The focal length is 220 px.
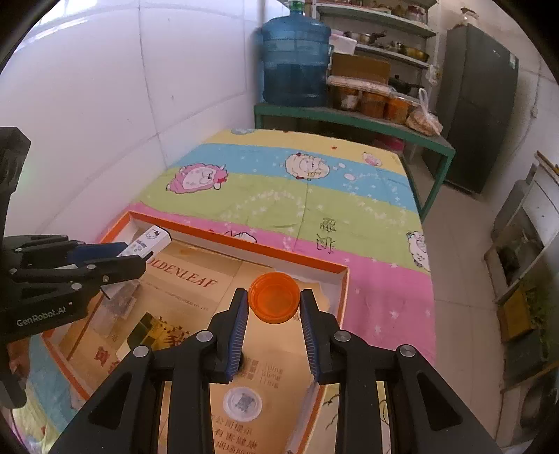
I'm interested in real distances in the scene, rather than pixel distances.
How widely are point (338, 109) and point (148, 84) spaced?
2.232ft

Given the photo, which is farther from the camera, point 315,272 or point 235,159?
point 235,159

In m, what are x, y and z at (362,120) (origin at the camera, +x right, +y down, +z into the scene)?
(0.311, -0.426, 0.644)

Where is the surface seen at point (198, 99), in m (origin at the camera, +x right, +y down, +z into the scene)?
(-0.194, -0.355, 0.437)

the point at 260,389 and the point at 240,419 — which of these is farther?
the point at 260,389

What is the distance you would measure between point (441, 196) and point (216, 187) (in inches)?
65.93

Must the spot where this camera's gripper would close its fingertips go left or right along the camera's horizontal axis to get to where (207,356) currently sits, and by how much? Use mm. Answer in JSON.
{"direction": "left", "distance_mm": 26}

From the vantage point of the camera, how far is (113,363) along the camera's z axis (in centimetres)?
14.8

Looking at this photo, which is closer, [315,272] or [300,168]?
[315,272]

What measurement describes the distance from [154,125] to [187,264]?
12.54 inches

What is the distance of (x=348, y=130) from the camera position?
1.284 metres

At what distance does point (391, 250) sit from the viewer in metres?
0.253

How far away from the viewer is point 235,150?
0.452 metres

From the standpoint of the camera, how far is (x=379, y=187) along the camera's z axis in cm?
35.2

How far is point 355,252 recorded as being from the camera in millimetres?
253

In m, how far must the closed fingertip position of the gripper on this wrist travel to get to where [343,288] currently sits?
0.085

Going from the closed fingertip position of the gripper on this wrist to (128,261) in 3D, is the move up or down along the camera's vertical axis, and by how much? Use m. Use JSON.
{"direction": "up", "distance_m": 0.020}

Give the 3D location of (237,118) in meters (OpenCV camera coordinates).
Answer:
(-0.129, -0.414, 0.650)

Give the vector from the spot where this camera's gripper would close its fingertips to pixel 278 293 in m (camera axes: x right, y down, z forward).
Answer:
(0.001, -0.005, -0.007)

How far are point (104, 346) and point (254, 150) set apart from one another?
0.450m

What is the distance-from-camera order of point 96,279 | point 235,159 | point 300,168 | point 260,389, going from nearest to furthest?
1. point 96,279
2. point 260,389
3. point 300,168
4. point 235,159

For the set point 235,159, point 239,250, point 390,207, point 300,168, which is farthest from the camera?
point 235,159

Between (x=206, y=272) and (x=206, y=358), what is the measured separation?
17.1 cm

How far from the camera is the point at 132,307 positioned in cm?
19.3

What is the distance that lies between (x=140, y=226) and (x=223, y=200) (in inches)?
5.28

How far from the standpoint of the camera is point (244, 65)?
55.6 centimetres

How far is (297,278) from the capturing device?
0.223 meters
